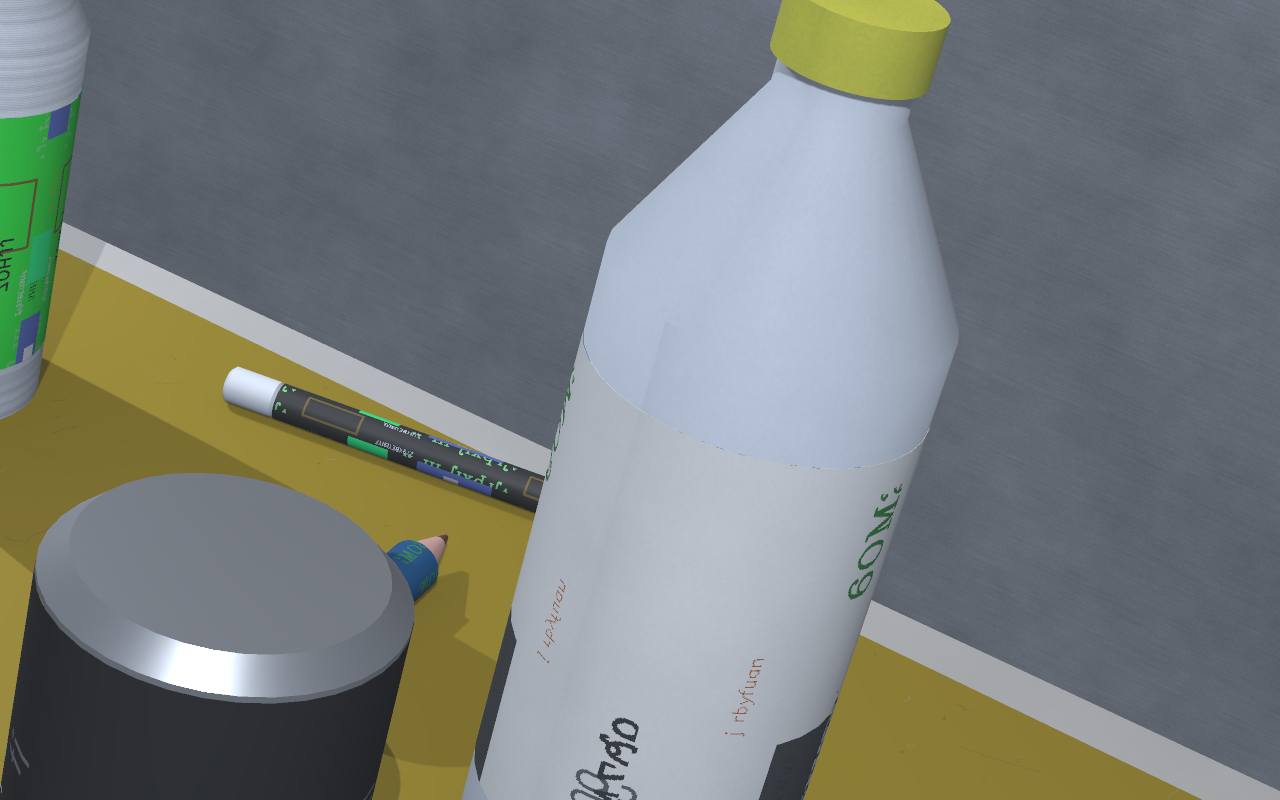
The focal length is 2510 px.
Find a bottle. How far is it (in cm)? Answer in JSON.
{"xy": [734, 440], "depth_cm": 45.3}
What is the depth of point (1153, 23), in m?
0.913
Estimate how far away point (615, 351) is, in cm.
46.3
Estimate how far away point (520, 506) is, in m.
0.644
